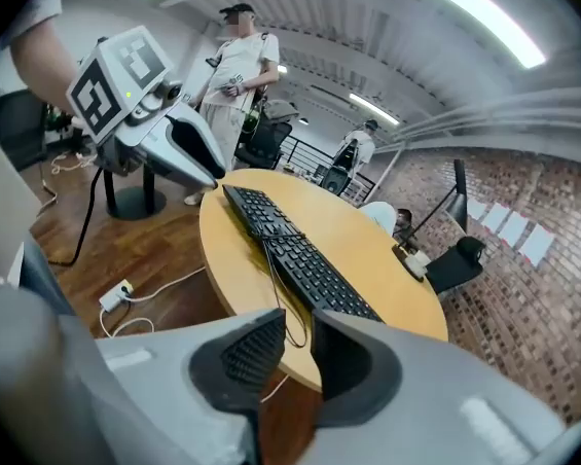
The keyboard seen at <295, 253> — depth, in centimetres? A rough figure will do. 29 centimetres
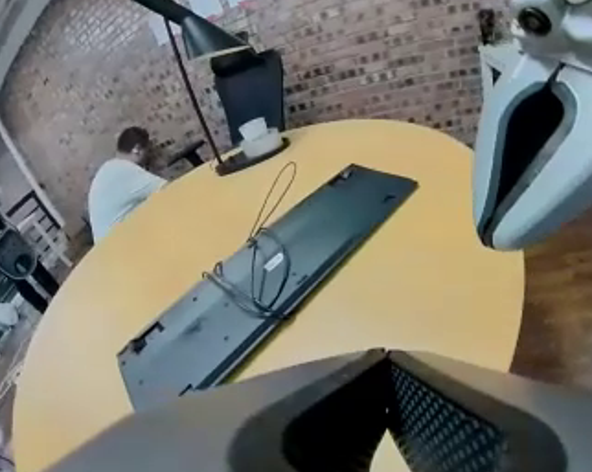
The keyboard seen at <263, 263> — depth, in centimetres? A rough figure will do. 34 centimetres
